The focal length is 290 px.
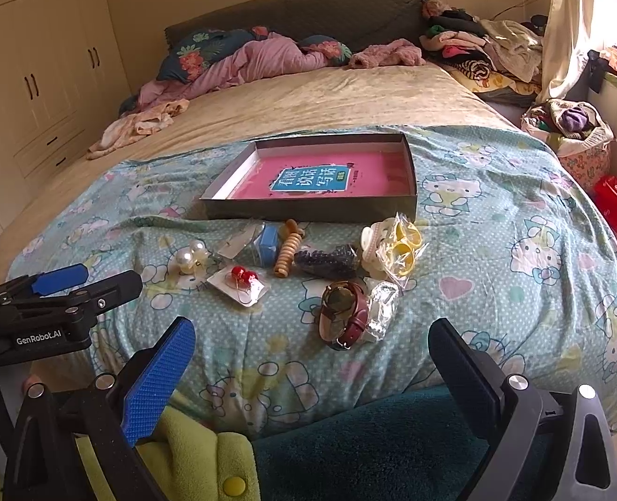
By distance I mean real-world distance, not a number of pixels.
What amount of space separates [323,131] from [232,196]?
290 millimetres

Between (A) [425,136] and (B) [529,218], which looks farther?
(A) [425,136]

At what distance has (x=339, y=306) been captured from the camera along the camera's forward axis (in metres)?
0.285

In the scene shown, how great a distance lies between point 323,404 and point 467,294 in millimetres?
175

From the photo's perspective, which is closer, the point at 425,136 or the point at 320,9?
the point at 425,136

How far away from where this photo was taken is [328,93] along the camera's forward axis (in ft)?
3.031

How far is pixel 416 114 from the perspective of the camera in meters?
0.673

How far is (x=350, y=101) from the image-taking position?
0.808 meters

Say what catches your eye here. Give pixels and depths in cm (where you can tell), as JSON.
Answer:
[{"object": "wardrobe", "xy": [34, 88]}, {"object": "card", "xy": [242, 275], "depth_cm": 30.9}, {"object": "wristwatch", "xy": [342, 312]}, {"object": "wooden bead bracelet", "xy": [287, 247]}, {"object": "dark bead bracelet", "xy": [326, 260]}, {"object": "shallow grey box", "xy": [314, 210], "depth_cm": 36.0}]

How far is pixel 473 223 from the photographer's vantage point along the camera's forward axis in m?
0.323

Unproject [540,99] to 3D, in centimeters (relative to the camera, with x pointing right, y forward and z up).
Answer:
(134.5, 107.6, 86.2)

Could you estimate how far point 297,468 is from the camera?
16.2 cm

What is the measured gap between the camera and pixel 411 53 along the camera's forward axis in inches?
47.76

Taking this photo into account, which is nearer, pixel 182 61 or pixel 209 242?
pixel 209 242

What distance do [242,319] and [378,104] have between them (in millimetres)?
759

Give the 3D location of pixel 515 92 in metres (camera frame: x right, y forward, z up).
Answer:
(1.230, 1.174, 0.925)

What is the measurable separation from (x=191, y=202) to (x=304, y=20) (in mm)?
1931

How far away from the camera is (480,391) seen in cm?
6.7
